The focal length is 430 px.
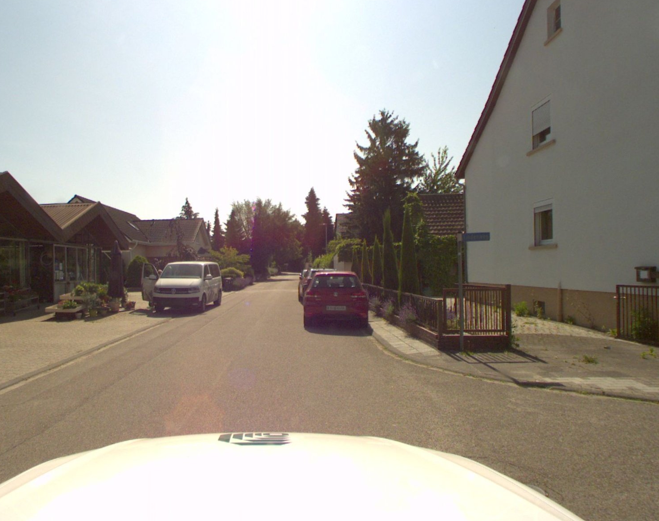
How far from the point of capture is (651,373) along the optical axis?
709 centimetres

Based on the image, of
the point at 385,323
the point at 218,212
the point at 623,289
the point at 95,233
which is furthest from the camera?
the point at 218,212

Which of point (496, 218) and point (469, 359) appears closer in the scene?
point (469, 359)

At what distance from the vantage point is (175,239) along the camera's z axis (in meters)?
37.2

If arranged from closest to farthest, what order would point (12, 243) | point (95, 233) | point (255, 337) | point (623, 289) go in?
point (255, 337), point (623, 289), point (12, 243), point (95, 233)

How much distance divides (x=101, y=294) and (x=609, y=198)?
1747 cm

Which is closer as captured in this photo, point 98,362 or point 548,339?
point 98,362

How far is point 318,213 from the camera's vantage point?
6364cm

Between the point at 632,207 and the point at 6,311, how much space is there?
1785 centimetres

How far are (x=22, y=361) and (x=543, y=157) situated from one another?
44.6ft

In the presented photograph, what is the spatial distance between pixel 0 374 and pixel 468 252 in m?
16.3

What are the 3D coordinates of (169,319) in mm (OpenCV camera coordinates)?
(-5423, 1933, 13602)

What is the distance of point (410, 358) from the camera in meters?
7.99

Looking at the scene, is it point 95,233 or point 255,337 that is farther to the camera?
point 95,233

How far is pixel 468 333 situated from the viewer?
995 centimetres

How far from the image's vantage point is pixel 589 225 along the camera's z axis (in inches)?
444

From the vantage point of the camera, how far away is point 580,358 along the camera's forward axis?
26.4 feet

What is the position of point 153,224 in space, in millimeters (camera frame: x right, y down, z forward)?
(-17614, -3564, 40064)

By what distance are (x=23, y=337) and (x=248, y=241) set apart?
155 feet

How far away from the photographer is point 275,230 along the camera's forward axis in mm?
59648

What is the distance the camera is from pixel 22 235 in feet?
48.5

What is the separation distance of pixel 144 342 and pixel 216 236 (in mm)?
45625

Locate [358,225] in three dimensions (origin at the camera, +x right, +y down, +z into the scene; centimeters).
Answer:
(273, -401, 5271)
